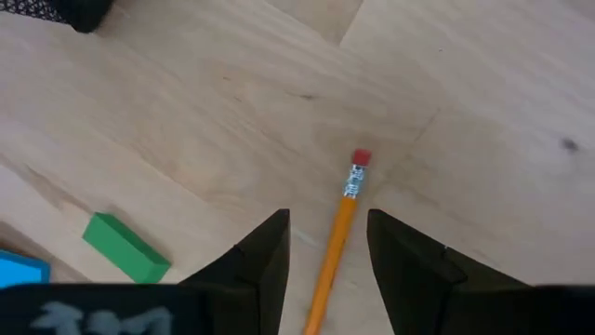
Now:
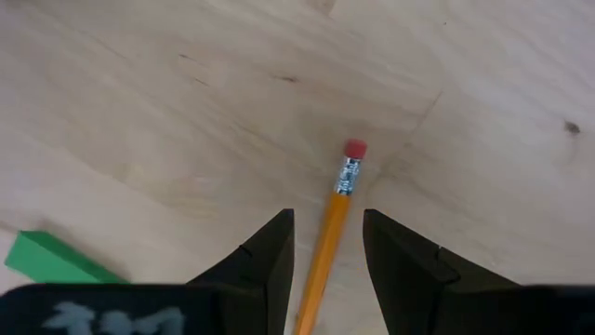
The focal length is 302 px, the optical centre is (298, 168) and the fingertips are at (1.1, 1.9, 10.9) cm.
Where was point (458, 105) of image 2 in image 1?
[456, 122]
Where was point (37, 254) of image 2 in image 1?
[106, 232]
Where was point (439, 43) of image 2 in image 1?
[438, 68]
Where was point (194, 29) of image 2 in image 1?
[234, 56]
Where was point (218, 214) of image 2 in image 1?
[245, 209]
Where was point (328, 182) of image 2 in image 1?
[337, 186]
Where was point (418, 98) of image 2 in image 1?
[419, 115]
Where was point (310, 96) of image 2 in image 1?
[324, 111]
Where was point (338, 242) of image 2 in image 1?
[346, 240]
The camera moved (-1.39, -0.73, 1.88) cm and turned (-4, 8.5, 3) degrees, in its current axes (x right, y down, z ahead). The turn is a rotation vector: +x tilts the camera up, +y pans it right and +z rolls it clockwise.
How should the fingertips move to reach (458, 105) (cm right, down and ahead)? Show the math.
Same point in image 1: (456, 122)
Lens distortion: small
Without the rotation = (456, 122) rotated by (4, -8.5, -3) degrees = (401, 97)
Shift in x = 401 − 458 = -57 px
Pixels from centre = 401 − 298 = 103 px
Depth = (focal length × move right − pixels from centre × move ahead) / shift = (302 × (-1.39) − 103 × 1.88) / (-57) = (-419.78 − 193.64) / (-57) = -613.42 / (-57) = 10.8 cm
Right of the camera = (x − centre x) × depth / focal length = (458 − 298) × 10.8 / 302 = 5.7 cm
Down from the camera = (y − centre y) × depth / focal length = (105 − 168) × 10.8 / 302 = -2.3 cm
Offset = (right, down, depth) − fingertips = (5.7, -2.3, 10.8) − (1.1, 1.9, 10.9) = (4.6, -4.2, -0.1) cm
If I closed now, would that point be between the fingertips? no
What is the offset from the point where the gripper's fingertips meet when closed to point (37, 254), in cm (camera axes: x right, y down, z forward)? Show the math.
Same point in image 1: (106, 232)
Lens distortion: small
Without the rotation = (106, 232) rotated by (4, -8.5, -3) degrees = (43, 228)
Shift in y = 228 − 254 = -26 px
Pixels from centre = 228 − 168 = 60 px
Depth = (focal length × move down − pixels from centre × move ahead) / shift = (302 × (-0.73) − 60 × 1.88) / (-26) = (-220.46 − 112.8) / (-26) = -333.26 / (-26) = 12.8 cm
Right of the camera = (x − centre x) × depth / focal length = (37 − 298) × 12.8 / 302 = -11.1 cm
Down from the camera = (y − centre y) × depth / focal length = (254 − 168) × 12.8 / 302 = 3.6 cm
Offset = (right, down, depth) − fingertips = (-11.1, 3.6, 12.8) − (1.1, 1.9, 10.9) = (-12.2, 1.7, 1.9) cm
If I closed now, would that point be between the fingertips? no
